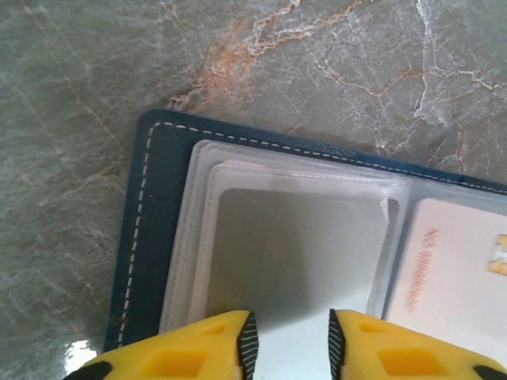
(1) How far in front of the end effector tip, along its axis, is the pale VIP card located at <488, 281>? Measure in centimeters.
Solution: 1.2 cm ahead.
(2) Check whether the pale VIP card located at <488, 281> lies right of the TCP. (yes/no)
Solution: Yes
